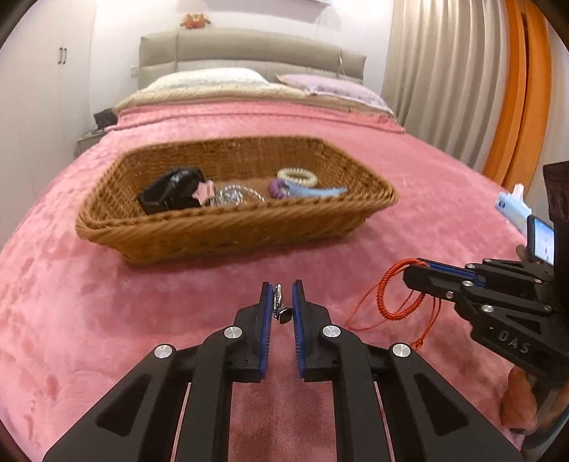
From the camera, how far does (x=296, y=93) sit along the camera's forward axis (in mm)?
1084

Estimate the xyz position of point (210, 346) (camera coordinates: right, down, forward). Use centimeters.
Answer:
(-2.6, 4.0, 6.7)

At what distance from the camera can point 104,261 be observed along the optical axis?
16.2cm

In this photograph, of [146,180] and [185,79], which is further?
[185,79]

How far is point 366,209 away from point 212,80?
1166 millimetres

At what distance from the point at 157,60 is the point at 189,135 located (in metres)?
1.26

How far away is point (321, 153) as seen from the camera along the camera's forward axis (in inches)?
12.22

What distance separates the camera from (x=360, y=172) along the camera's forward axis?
0.25 meters

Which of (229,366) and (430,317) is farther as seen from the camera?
(430,317)

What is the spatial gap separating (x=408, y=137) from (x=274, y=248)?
1325 mm

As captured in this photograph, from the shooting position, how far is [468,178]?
637 millimetres

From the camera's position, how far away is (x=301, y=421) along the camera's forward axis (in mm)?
94

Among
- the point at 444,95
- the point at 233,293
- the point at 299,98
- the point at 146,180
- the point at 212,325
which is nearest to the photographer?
the point at 212,325

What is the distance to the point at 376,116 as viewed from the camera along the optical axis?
4.163 ft

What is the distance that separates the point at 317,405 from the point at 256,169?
0.926 feet

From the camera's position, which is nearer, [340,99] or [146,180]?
[146,180]

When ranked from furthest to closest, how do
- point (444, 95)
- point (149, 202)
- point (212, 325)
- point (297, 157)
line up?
point (444, 95) → point (297, 157) → point (149, 202) → point (212, 325)

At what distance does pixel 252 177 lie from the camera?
305 mm

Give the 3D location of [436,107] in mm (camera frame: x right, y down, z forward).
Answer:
(1347, -1099, 1436)

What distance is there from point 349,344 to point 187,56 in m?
1.81

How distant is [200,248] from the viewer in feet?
0.57

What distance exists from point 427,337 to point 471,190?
0.61 m

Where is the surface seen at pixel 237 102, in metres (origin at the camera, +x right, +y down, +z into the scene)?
(-0.236, -0.650, 0.990)
